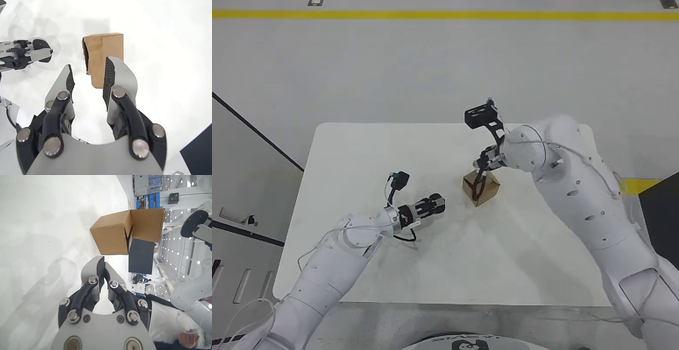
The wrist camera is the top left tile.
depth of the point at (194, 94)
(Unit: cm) Around 35.2 cm.
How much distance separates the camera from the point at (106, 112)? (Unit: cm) Around 40.5 cm.
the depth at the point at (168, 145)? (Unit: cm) Around 45.1 cm.
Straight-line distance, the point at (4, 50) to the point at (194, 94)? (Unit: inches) Around 19.7 in.
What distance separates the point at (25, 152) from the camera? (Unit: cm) Around 6.4 cm.
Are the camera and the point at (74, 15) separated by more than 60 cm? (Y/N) N.
